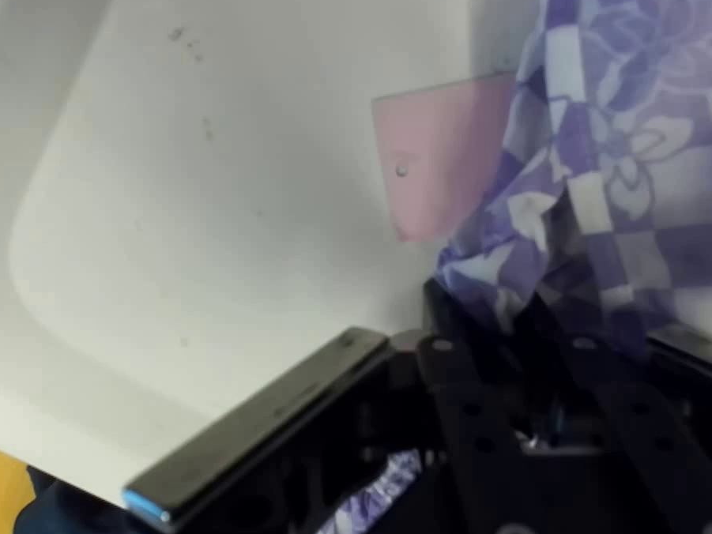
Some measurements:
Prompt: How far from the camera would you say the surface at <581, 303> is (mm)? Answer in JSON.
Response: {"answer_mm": 143}

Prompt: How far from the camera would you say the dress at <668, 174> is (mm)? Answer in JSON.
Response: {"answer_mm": 124}

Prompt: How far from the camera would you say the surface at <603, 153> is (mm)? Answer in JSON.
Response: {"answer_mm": 127}

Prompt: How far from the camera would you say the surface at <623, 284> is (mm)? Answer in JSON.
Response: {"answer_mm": 129}

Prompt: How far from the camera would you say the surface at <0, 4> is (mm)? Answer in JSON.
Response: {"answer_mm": 146}

